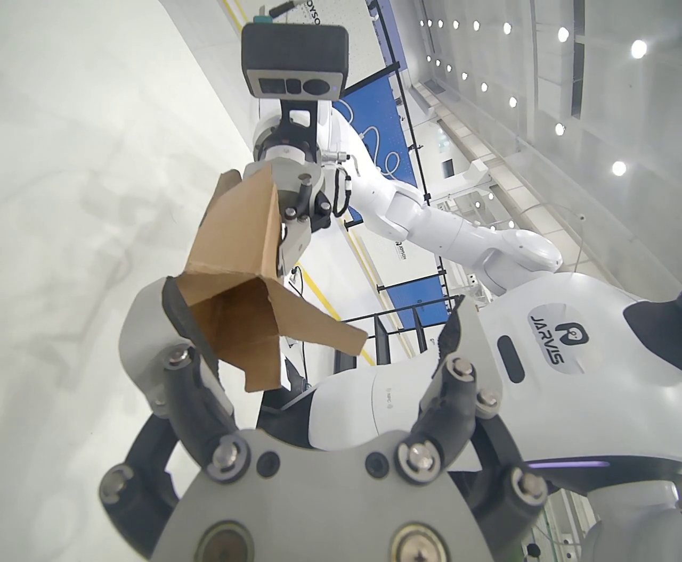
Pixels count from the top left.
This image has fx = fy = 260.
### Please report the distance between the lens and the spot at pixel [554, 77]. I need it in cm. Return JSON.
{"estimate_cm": 320.9}

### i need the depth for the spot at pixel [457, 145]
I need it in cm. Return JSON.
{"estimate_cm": 533.6}

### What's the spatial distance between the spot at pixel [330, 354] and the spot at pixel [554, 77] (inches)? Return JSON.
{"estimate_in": 190.8}

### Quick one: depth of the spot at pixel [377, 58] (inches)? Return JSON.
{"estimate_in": 87.8}

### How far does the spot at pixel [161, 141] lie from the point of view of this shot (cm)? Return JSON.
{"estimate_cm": 37.7}

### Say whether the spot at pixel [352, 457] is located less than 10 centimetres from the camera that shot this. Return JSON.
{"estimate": true}

